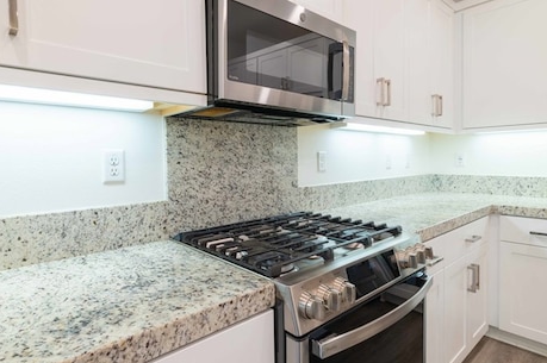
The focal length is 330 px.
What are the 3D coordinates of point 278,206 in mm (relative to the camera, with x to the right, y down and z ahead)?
(21, 116, 1566)

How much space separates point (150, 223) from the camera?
1.15 meters

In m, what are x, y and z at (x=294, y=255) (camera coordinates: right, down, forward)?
(0.06, 0.21, 0.95)

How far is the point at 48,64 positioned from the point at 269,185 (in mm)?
1001

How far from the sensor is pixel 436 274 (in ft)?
4.88

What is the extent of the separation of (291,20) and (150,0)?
1.56ft

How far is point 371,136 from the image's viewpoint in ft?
7.16

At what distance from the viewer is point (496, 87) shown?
2305 mm

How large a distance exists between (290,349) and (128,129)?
0.85 metres

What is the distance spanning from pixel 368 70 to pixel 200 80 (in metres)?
0.96

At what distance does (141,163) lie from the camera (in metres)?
1.14

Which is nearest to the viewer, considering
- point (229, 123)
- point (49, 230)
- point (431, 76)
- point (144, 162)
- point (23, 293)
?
point (23, 293)

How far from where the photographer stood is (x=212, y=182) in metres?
1.31

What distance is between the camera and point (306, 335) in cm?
80

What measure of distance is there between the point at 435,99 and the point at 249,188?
1.48m

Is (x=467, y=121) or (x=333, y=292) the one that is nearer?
(x=333, y=292)

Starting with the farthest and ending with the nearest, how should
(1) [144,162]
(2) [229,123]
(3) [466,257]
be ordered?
(3) [466,257] → (2) [229,123] → (1) [144,162]

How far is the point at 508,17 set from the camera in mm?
2207

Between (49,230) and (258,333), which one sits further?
(49,230)

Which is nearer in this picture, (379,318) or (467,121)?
(379,318)

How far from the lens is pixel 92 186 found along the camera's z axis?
1.04 m

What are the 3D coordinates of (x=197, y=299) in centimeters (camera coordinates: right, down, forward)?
(-16, 25, 71)

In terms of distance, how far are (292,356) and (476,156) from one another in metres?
2.47
